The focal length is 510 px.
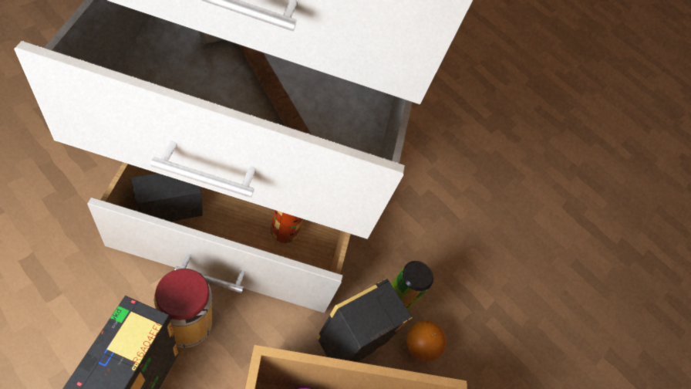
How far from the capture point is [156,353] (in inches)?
26.37

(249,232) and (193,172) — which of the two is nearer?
(193,172)

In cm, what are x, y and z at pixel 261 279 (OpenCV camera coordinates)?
(-13.8, 13.9, 83.3)

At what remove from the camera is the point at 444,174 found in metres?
1.119

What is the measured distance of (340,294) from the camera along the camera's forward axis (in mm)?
922

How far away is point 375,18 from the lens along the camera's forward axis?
1.550 feet

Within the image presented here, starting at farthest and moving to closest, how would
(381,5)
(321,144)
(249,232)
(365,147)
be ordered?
(249,232) → (365,147) → (321,144) → (381,5)

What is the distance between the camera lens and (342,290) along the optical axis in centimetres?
92.7

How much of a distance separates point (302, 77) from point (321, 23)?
0.254 metres

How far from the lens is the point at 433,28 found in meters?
0.466

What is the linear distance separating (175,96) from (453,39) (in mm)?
1035

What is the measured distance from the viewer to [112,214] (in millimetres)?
757

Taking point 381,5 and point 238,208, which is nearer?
point 381,5

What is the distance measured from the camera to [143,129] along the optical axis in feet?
1.786

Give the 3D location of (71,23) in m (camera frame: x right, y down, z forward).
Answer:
(-0.296, -0.185, 0.550)

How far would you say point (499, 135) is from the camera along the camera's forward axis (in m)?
1.218

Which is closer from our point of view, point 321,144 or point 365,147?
point 321,144

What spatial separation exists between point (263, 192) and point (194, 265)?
31.9 centimetres

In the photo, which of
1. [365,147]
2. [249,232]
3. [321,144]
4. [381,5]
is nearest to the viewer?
[381,5]

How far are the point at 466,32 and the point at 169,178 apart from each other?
0.923m

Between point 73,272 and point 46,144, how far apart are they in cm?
26.9

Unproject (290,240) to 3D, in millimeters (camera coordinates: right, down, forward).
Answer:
(-101, 84, 933)

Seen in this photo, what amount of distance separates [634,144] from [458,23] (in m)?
1.062
